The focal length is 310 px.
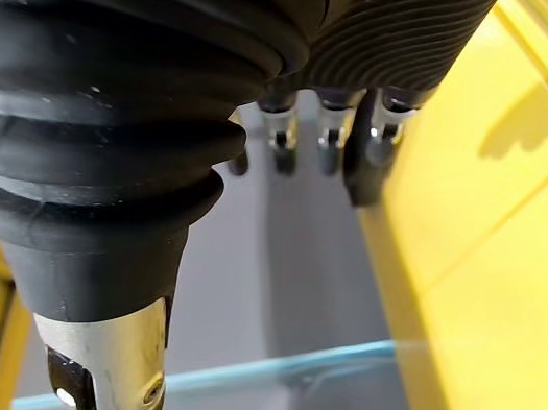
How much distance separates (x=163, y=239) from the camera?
68 millimetres

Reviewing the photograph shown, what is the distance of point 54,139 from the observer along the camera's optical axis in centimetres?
4.9

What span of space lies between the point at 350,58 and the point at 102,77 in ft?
0.22

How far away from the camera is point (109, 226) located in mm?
59

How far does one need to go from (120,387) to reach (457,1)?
5.07 inches

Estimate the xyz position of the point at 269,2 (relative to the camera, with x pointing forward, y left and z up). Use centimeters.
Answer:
(5.3, 0.1, 3.3)

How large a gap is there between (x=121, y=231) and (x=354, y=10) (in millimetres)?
69

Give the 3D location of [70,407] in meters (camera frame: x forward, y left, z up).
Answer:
(0.085, 0.055, -0.055)

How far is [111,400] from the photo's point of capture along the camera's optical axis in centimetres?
8.6

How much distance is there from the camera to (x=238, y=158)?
0.18 m

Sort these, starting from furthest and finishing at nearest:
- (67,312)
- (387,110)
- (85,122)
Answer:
(387,110), (67,312), (85,122)

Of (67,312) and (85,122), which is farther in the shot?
(67,312)

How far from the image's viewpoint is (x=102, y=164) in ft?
0.17

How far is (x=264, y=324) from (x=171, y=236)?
2.251 feet

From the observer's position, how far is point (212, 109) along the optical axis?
61mm

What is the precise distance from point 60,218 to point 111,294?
2.1cm

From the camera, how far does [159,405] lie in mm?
102

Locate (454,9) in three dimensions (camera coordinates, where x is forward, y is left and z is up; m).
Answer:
(0.075, -0.043, 0.046)

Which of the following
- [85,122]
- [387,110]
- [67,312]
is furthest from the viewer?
[387,110]

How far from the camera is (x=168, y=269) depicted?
0.07 m

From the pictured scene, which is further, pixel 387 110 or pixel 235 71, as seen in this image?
pixel 387 110

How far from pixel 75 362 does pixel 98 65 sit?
7.1 centimetres
